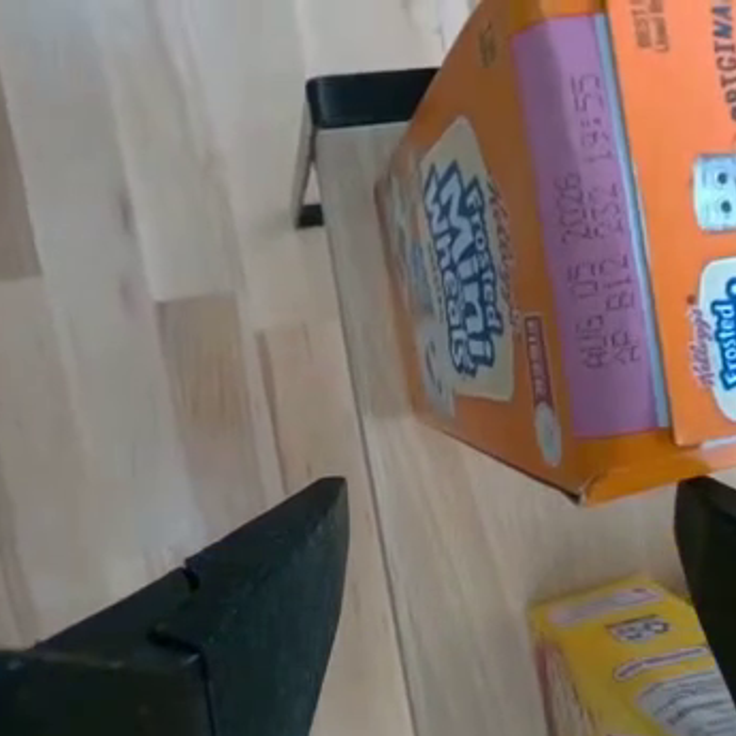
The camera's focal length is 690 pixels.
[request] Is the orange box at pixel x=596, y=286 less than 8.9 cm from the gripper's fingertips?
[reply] Yes.
